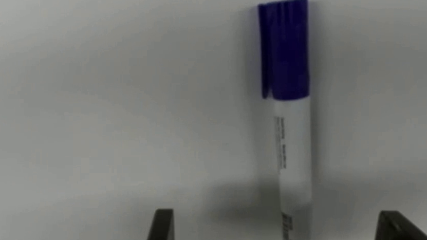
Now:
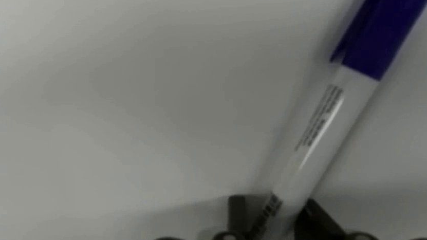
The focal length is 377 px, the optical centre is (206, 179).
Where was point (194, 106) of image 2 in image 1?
[153, 122]
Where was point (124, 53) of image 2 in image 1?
[91, 75]
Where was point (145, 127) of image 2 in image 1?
[110, 139]
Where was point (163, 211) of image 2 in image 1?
[127, 213]
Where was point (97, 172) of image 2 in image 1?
[67, 178]
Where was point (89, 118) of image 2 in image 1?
[60, 130]
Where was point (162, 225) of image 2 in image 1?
[126, 225]
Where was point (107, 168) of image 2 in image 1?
[76, 174]
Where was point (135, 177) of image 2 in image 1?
[102, 182]
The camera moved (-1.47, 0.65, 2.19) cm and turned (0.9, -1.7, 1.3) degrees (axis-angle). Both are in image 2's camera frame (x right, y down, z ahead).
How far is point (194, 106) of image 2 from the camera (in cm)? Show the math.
In image 1: (153, 122)
Lens distortion: small
Corrected for the turn = (153, 122) rotated by (-0.9, 1.7, -1.3) degrees = (163, 129)
Parallax in x = 163 − 194 = -31 px
Pixels from centre = 163 − 206 = -43 px
Depth = (focal length × move right − pixels from centre × move ahead) / parallax = (377 × (-1.47) − (-43) × 2.19) / (-31) = (-554.19 − (-94.17)) / (-31) = -460.02 / (-31) = 14.8 cm
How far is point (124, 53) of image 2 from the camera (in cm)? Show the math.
In image 1: (91, 75)
Lens distortion: small
Corrected for the turn = (91, 75) rotated by (-0.9, 1.7, -1.3) degrees = (101, 85)
Parallax in y = 85 − 53 = 32 px
Pixels from centre = 85 − 179 = -94 px
Depth = (focal length × move down − pixels from centre × move ahead) / parallax = (377 × 0.65 − (-94) × 2.19) / 32 = (245.05 − (-205.86)) / 32 = 450.91 / 32 = 14.1 cm
